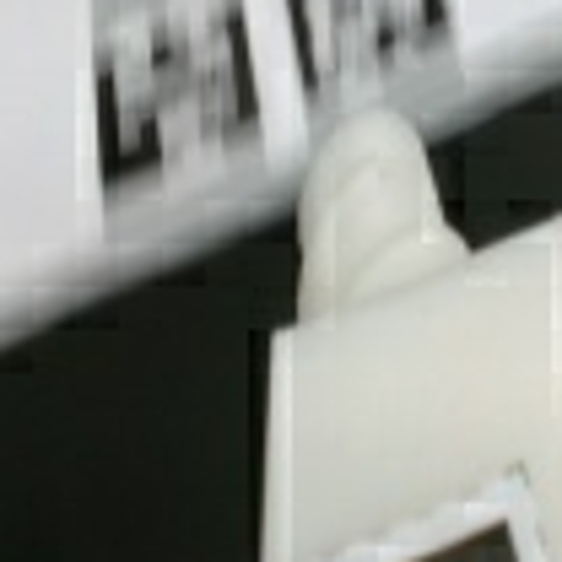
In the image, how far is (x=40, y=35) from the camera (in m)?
0.33

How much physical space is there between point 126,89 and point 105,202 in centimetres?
3.1

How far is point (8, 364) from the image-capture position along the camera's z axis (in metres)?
0.27

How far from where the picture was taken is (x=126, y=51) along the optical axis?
12.54 inches

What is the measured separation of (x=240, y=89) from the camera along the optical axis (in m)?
0.30

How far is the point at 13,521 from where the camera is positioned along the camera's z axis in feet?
0.81

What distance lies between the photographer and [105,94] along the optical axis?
1.022ft

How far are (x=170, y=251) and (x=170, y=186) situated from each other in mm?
17

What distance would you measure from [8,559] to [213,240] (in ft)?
0.26

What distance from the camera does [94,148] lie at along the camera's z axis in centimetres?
30.1

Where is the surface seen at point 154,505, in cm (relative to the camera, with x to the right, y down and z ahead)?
(-3.4, 3.5, 23.7)

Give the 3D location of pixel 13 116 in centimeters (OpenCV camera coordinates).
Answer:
(-9.3, -3.2, 31.6)

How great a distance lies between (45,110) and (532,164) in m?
0.17

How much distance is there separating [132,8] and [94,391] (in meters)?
0.10

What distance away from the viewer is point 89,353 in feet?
0.87

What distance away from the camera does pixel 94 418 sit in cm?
25.4

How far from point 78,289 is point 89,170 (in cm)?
3.0

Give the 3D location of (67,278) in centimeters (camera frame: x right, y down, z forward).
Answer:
(-6.6, 0.0, 27.9)
